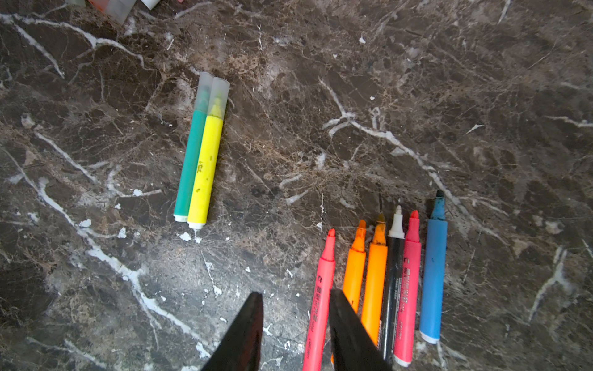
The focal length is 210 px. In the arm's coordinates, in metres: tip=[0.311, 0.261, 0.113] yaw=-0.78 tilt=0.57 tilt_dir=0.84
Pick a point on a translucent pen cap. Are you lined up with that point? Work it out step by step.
Translucent pen cap: pixel (221, 85)
Spot straight below the gripper: (299, 254)
Gap right in the image ≈ -0.076 m
Gap up in the image ≈ 0.148 m
Image right, in the arm's axes = (cos(yaw), sin(yaw)) = (cos(-0.78), sin(-0.78)) = (0.711, -0.703)
Image up, in the arm's axes = (-sin(yaw), cos(yaw)) = (0.703, 0.711)
Move = gap right * image right + gap up * image up = -0.076 * (0.711, -0.703) + 0.148 * (0.703, 0.711) = (0.050, 0.159) m
Goal = tip + move = (0.311, 0.261) + (0.050, 0.159) = (0.361, 0.420) m
Length of the move = sqrt(0.050^2 + 0.159^2) = 0.167 m
Lined up (within 0.02 m)? 0.167 >= 0.02, so no
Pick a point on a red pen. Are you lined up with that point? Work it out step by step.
Red pen: pixel (324, 279)
Spot straight below the gripper: (299, 254)
Gap right in the image ≈ 0.022 m
Gap up in the image ≈ -0.018 m
Image right, in the arm's axes = (cos(yaw), sin(yaw)) = (cos(-0.78), sin(-0.78)) = (0.711, -0.703)
Image up, in the arm's axes = (-sin(yaw), cos(yaw)) = (0.703, 0.711)
Move = gap right * image right + gap up * image up = 0.022 * (0.711, -0.703) + (-0.018) * (0.703, 0.711) = (0.003, -0.028) m
Goal = tip + move = (0.311, 0.261) + (0.003, -0.028) = (0.314, 0.233) m
Length of the move = sqrt(0.003^2 + (-0.028)^2) = 0.028 m
Lined up (within 0.02 m)? 0.028 >= 0.02, so no
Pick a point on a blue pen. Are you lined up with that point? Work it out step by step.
Blue pen: pixel (437, 224)
Spot straight below the gripper: (299, 254)
Gap right in the image ≈ 0.122 m
Gap up in the image ≈ 0.028 m
Image right, in the arm's axes = (cos(yaw), sin(yaw)) = (cos(-0.78), sin(-0.78)) = (0.711, -0.703)
Image up, in the arm's axes = (-sin(yaw), cos(yaw)) = (0.703, 0.711)
Move = gap right * image right + gap up * image up = 0.122 * (0.711, -0.703) + 0.028 * (0.703, 0.711) = (0.106, -0.066) m
Goal = tip + move = (0.311, 0.261) + (0.106, -0.066) = (0.417, 0.195) m
Length of the move = sqrt(0.106^2 + (-0.066)^2) = 0.125 m
Lined up (within 0.02 m)? 0.125 >= 0.02, so no
